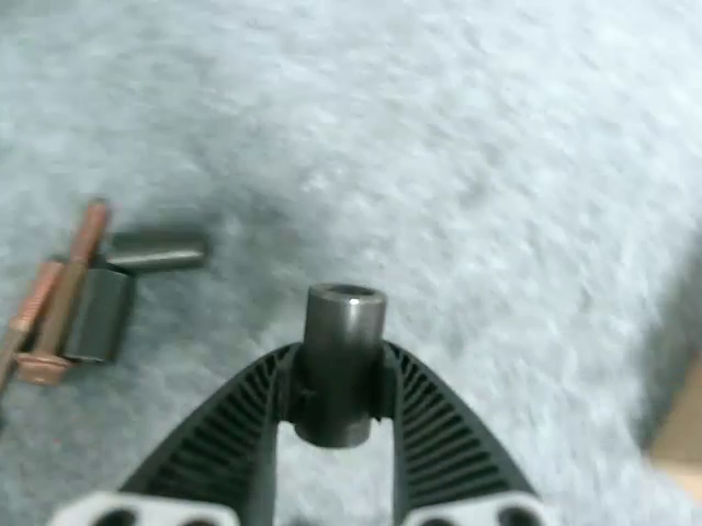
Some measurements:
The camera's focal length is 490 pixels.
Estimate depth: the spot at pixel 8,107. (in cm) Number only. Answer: 21.4
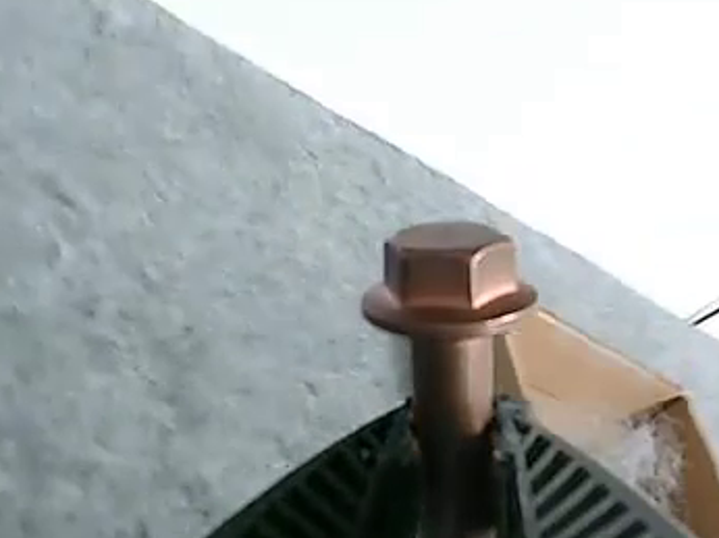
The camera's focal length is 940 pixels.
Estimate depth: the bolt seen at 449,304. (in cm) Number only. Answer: 11.7
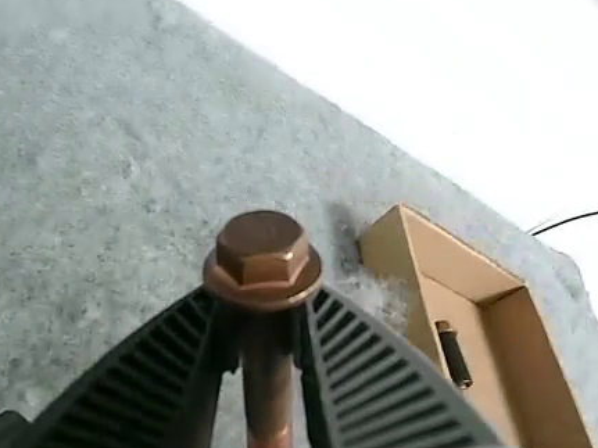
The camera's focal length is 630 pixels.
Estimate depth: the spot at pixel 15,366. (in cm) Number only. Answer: 21.3
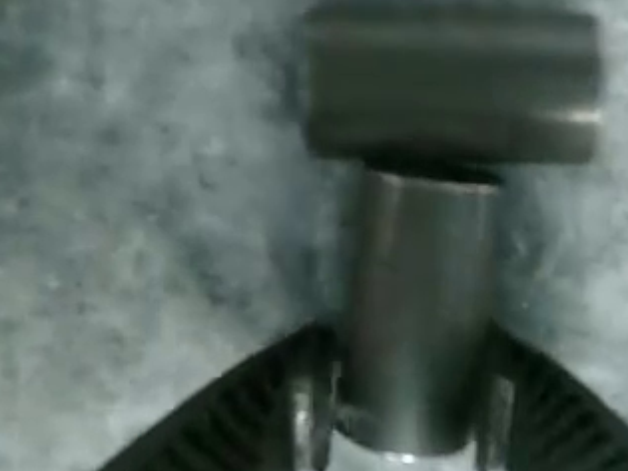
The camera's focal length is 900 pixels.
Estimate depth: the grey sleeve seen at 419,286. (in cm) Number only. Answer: 9.9
